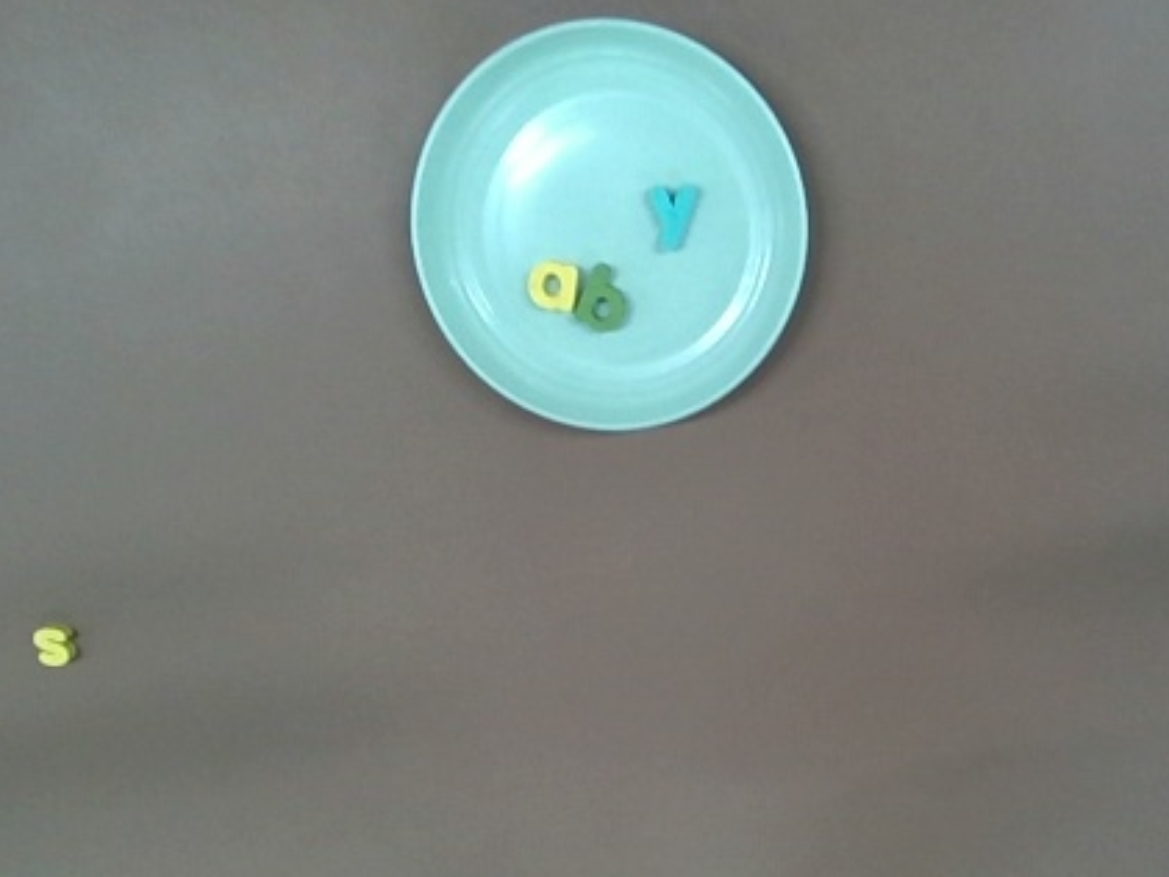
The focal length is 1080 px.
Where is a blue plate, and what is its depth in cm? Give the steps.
Position in the image: (553, 142)
Opposite edges: (465, 81), (752, 367)
Span in the image = √((752 - 465)² + (367 - 81)²) = 405 px
True span ≈ 19.7 cm
Distance from the camera = focal length · true span / span in the image = 1080 · 19.7 / 405 = 52.5 cm
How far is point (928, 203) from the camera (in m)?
0.550
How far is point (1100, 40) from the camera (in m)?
0.524
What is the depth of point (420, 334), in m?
0.579
